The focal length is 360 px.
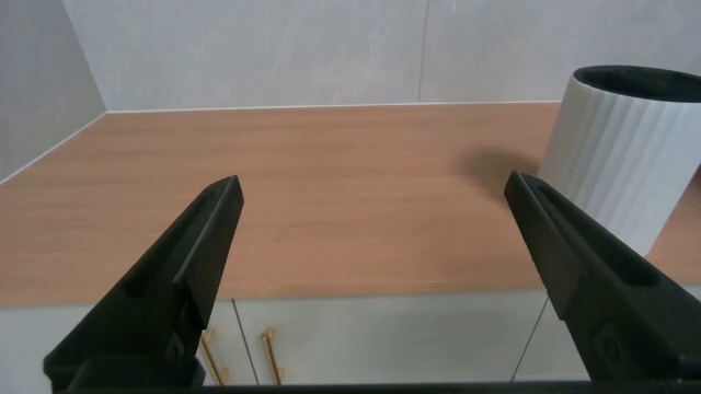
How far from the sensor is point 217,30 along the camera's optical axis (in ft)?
2.46

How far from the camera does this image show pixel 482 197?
53.2cm

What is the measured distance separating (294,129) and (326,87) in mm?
162

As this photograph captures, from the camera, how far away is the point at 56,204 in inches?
20.48

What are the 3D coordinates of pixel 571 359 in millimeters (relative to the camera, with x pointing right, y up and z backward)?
(333, -232, -532)

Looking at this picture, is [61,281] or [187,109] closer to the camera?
[61,281]

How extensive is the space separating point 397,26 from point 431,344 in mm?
646

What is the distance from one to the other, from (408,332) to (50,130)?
738 millimetres

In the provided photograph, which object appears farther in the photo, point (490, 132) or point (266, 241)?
point (490, 132)

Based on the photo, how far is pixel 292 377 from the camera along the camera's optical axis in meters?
0.47

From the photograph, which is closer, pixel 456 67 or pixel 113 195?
pixel 113 195

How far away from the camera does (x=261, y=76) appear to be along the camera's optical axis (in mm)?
812

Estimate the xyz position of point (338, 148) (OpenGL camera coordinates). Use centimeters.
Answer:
(-1.7, 10.3, -67.1)

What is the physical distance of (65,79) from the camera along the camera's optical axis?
707 millimetres

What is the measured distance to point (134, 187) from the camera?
1.827 feet

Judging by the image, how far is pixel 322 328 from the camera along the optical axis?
439 mm

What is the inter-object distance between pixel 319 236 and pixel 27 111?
0.59 m

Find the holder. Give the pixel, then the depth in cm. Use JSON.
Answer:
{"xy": [624, 153], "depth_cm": 35.8}
